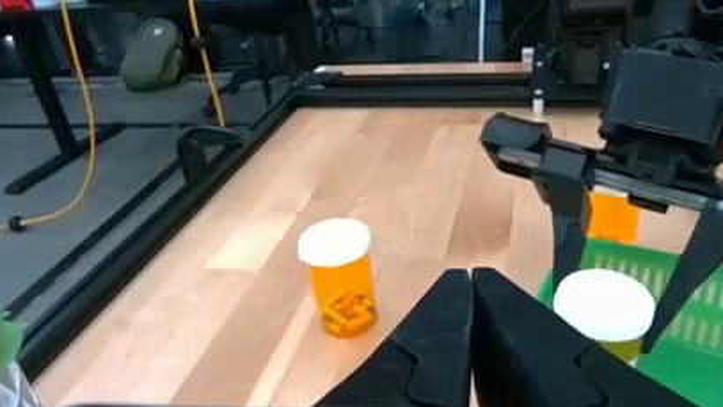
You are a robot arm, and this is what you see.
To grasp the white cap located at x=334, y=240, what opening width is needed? 0.043 meters
